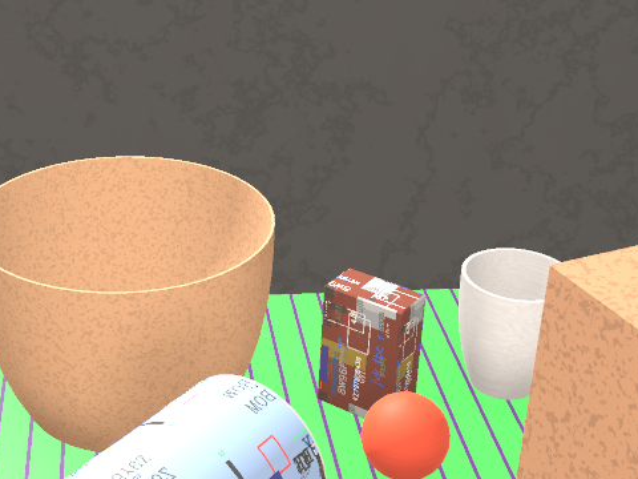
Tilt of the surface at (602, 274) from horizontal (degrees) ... 0
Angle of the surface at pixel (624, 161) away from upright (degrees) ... 0
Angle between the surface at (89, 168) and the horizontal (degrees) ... 89
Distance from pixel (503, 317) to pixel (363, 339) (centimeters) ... 6.8
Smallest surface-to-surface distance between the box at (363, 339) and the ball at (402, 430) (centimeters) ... 1.1
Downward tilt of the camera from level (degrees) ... 27
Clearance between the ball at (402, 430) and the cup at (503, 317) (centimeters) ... 5.2
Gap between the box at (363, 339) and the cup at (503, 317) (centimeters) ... 2.8
